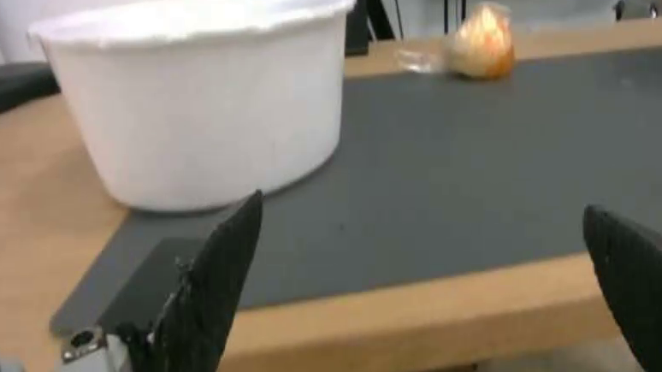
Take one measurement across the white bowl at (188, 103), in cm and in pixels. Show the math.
Real size ≈ 17.7 cm
Endpoints: (73, 115), (341, 89)
Size in pixels = √((341 − 73)² + (115 − 89)²) = 269 px
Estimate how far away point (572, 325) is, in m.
0.205
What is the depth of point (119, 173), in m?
0.270
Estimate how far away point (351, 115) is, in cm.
43.0
